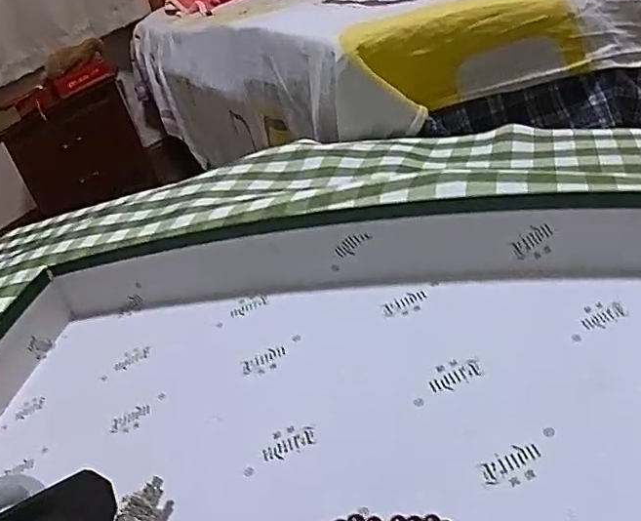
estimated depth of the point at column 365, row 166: 15.9 in.
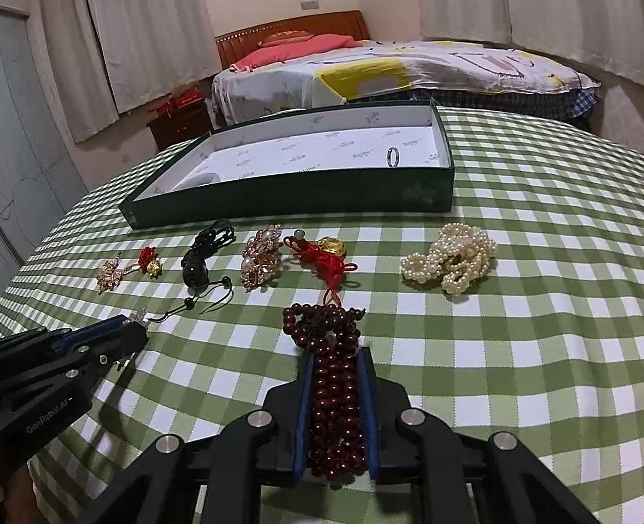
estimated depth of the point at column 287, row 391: 3.4 in.
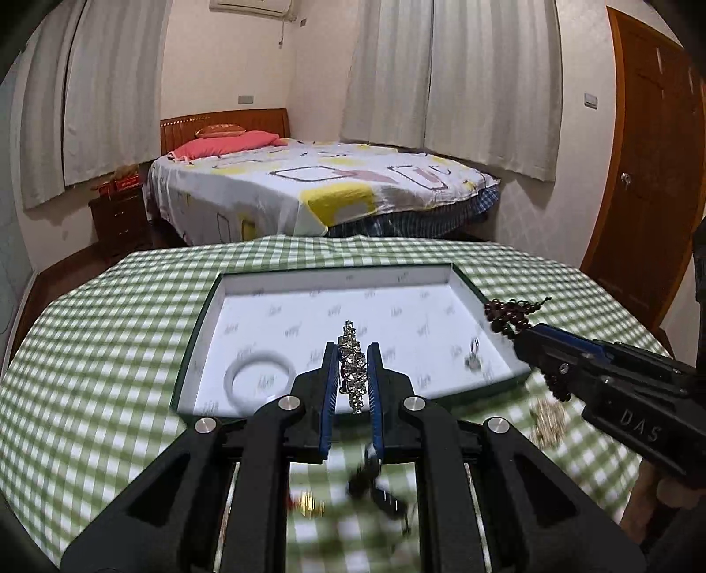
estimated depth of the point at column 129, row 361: 8.9 in.
